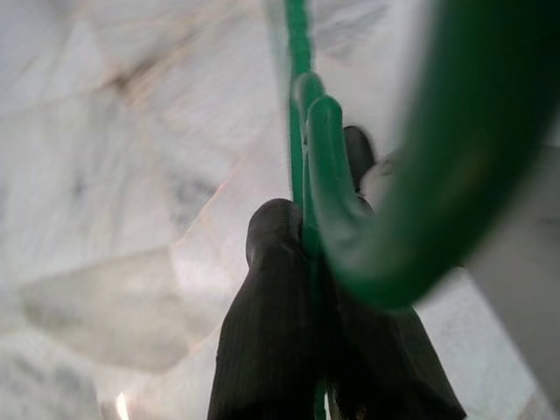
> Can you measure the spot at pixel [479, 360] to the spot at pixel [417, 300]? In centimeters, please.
69.7
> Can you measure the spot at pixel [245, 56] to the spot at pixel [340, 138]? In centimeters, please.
58.8
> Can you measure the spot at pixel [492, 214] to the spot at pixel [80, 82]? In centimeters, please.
75.2
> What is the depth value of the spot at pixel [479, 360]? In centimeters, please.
63.9
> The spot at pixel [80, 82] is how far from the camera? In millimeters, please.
651
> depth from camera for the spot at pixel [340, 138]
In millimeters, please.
90
